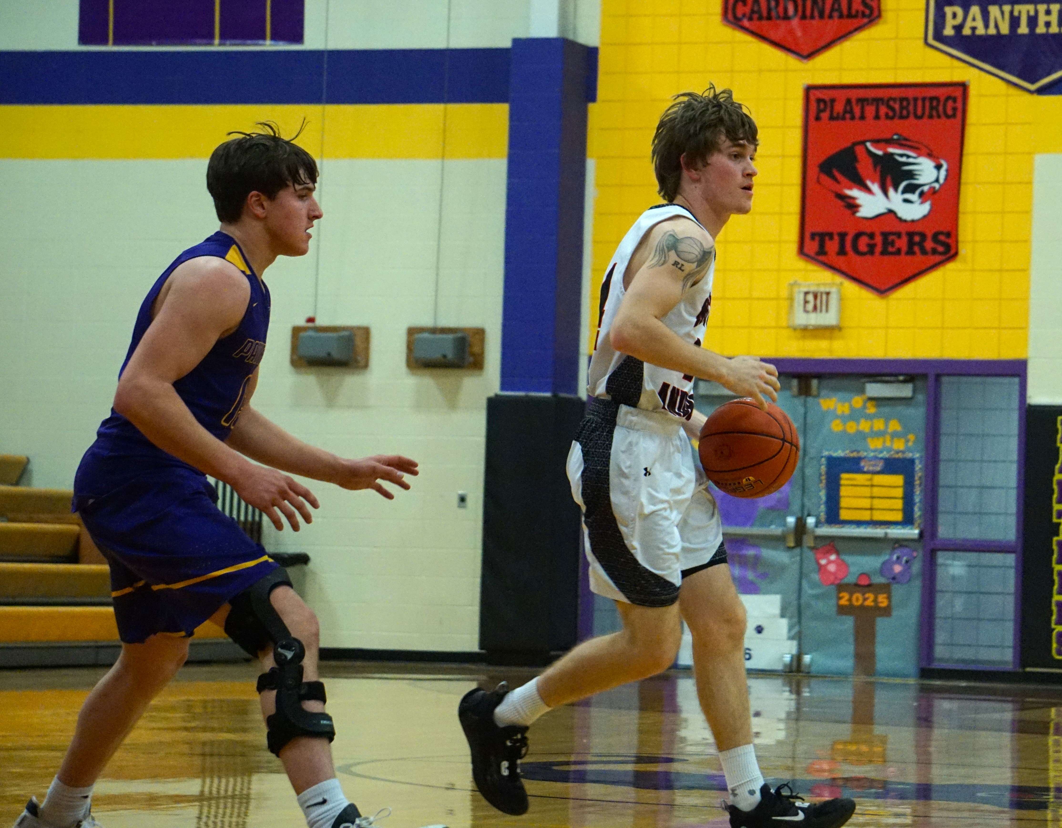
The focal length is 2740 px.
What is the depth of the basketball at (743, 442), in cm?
736.3
